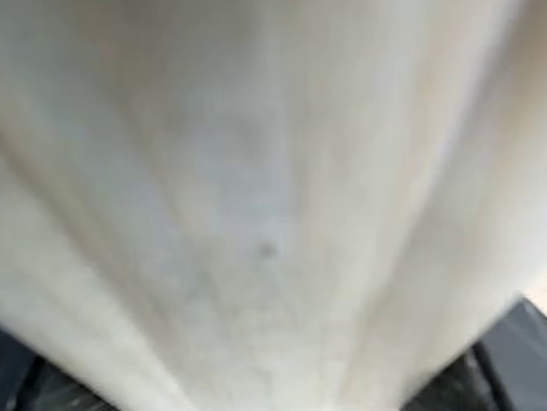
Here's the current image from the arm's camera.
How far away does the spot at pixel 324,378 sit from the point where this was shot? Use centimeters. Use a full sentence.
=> The estimated depth of the spot at pixel 324,378 from the camera is 6.4cm.
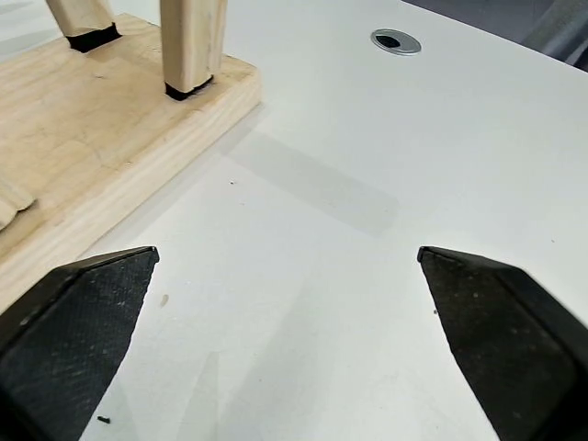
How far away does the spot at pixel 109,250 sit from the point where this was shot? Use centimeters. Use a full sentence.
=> The estimated depth of the spot at pixel 109,250 from the camera is 14.8cm.
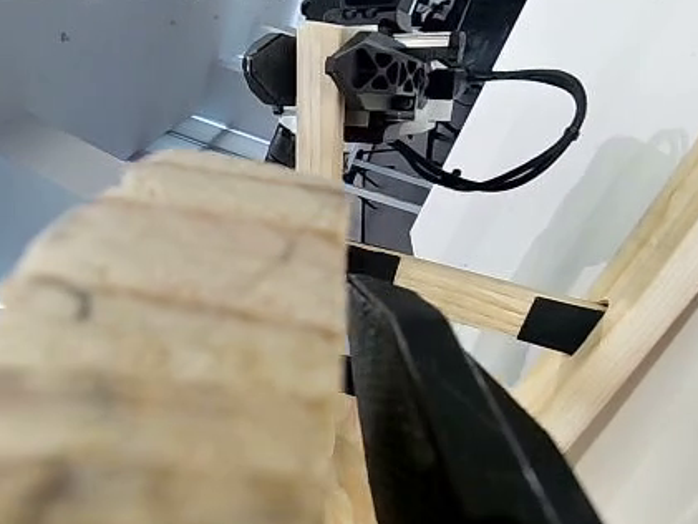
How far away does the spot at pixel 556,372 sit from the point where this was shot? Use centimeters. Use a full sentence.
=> The estimated depth of the spot at pixel 556,372 from the camera is 24.7cm.
